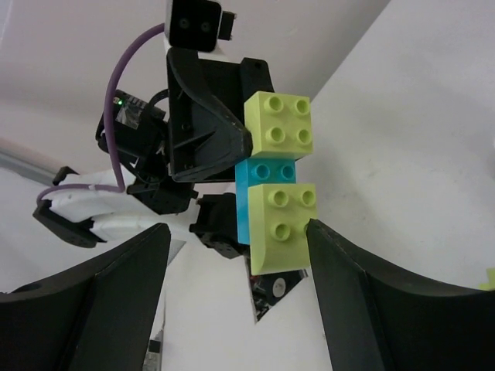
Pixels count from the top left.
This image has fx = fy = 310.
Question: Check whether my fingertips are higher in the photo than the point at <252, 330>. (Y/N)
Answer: Y.

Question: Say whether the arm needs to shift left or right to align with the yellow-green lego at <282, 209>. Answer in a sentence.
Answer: It's right for the yellow-green lego at <282, 209>.

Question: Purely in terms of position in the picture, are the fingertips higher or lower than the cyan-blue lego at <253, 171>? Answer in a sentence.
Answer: The fingertips are lower in the picture.

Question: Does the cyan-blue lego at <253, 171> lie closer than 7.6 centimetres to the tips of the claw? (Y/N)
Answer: Y.

